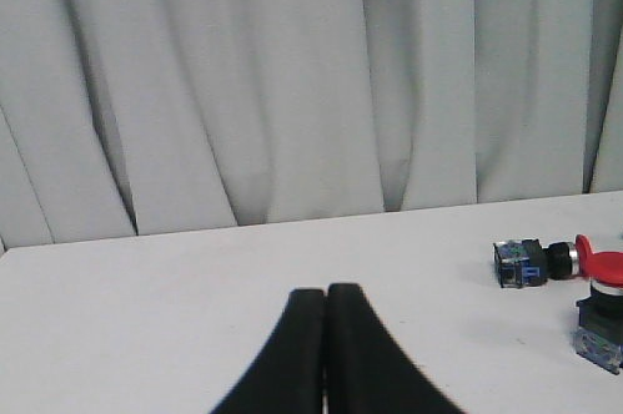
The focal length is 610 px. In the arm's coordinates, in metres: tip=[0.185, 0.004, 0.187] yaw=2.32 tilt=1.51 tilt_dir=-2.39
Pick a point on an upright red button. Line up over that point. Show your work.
Upright red button: at (612, 306)
Where the gripper would land: (338, 364)
Offset right in the picture ≈ 0.173 m
Offset up in the picture ≈ 0.233 m
Picture right, in the arm's axes = (cos(yaw), sin(yaw)) = (cos(2.32), sin(2.32)) = (-0.681, 0.732)
Picture up, in the arm's axes = (-sin(yaw), cos(yaw)) = (-0.732, -0.681)
Move = offset right × picture right + offset up × picture up = 0.173 × (-0.681, 0.732) + 0.233 × (-0.732, -0.681) = (-0.288, -0.032) m
New position = tip + move = (0.185, 0.004) + (-0.288, -0.032) = (-0.103, -0.028) m
Distance to move = √((-0.288)² + (-0.032)²) = 0.290 m
Lined up before the move (within 0.02 m)? 0.290 ≥ 0.02, so no
